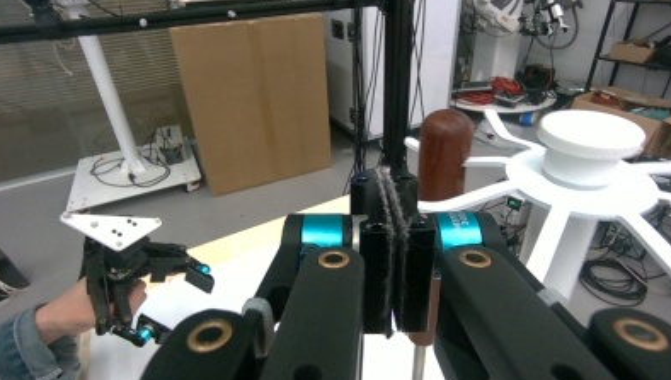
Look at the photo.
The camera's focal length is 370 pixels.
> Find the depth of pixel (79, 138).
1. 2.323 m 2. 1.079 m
1. 2.323 m
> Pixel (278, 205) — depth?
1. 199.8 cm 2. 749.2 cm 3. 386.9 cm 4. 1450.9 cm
1. 199.8 cm
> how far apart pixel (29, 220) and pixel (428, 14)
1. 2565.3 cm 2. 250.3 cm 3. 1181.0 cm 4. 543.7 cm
2. 250.3 cm
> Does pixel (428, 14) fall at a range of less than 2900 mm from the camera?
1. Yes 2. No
1. Yes
